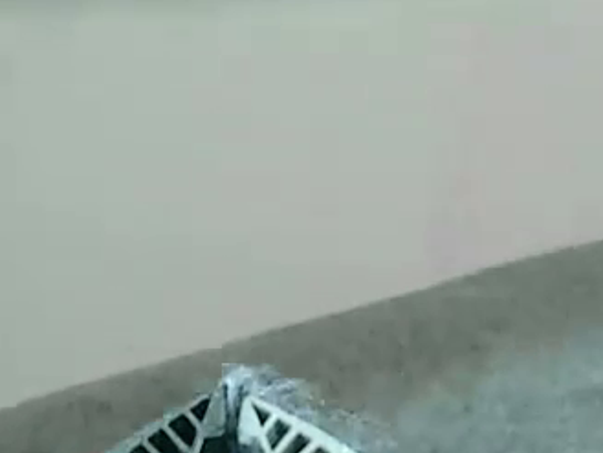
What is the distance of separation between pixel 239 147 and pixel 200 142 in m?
0.024

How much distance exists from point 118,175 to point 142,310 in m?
0.081

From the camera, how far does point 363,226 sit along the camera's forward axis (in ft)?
1.767

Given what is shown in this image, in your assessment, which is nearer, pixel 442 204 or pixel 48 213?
pixel 48 213

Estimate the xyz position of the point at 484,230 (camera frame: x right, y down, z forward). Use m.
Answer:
(0.130, 0.003, 0.591)

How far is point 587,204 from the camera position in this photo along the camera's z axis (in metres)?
0.635

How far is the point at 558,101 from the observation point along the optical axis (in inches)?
23.32

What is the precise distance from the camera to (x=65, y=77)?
0.424m

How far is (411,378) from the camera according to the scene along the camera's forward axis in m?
0.459

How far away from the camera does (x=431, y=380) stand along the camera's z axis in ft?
1.496

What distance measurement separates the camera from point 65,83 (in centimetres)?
42.5

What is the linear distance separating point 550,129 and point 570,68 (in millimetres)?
42

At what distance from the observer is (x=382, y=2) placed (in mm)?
502

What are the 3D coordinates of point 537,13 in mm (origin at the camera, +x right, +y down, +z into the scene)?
(155, -139, 562)

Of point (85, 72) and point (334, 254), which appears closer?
point (85, 72)

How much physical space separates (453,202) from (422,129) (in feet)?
0.198

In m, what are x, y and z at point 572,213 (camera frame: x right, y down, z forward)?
(0.203, -0.009, 0.630)

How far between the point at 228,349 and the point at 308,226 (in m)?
0.091

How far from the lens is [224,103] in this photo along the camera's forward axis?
18.50 inches

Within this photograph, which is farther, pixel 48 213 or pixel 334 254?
pixel 334 254

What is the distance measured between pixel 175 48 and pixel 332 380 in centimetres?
20.0
